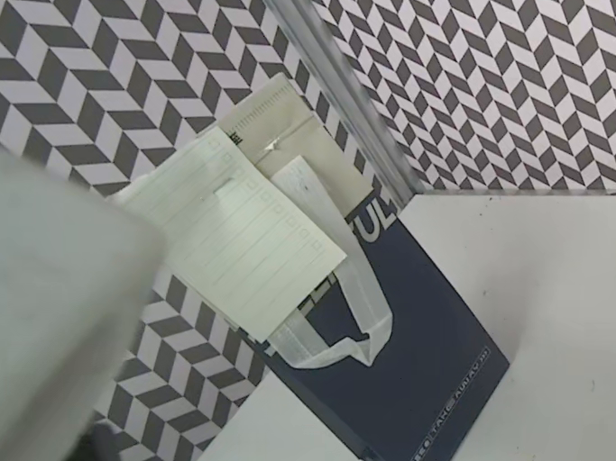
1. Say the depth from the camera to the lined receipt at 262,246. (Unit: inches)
14.9 inches.
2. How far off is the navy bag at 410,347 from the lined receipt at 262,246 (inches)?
It's about 5.0 inches.
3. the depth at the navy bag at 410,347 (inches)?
It's 17.1 inches away.
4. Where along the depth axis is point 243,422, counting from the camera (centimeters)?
I'd estimate 64.6 centimeters.
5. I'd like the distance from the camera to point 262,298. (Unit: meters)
About 0.376 meters.
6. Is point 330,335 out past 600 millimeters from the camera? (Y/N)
N
